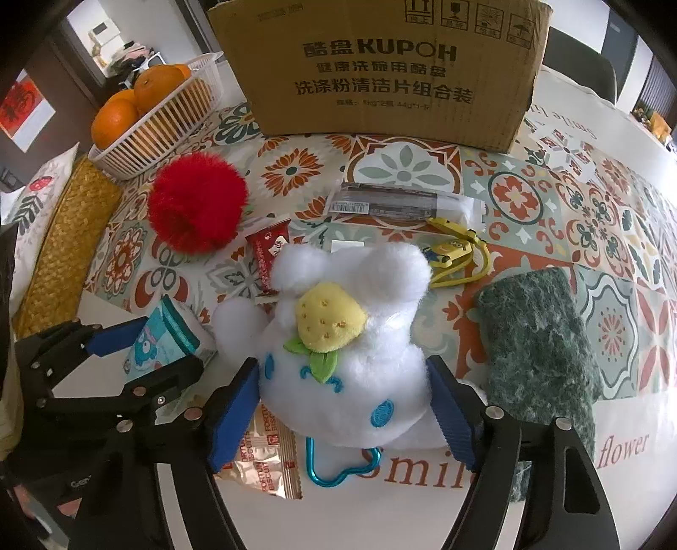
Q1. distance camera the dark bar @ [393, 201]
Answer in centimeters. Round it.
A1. ~16 centimeters.

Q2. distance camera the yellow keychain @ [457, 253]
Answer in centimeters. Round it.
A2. ~13 centimeters.

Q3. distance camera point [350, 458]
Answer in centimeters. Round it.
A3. ~13 centimeters.

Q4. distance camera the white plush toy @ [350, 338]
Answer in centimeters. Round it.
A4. ~9 centimeters.

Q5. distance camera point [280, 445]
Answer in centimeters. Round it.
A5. ~12 centimeters.

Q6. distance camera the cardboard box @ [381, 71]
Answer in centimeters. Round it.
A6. ~13 centimeters.

